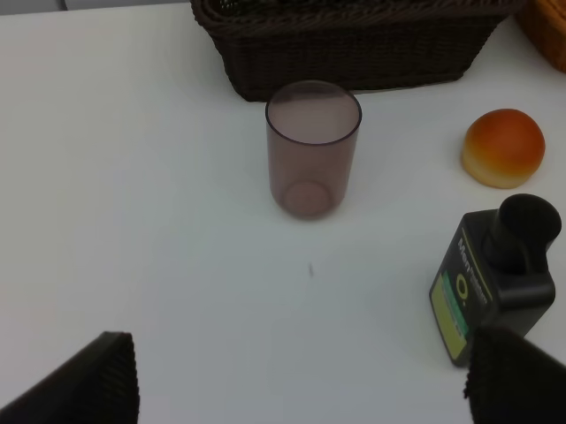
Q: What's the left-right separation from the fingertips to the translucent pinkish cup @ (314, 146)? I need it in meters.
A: 0.015 meters right, more or less.
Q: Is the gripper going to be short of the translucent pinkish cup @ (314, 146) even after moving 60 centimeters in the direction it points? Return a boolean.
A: False
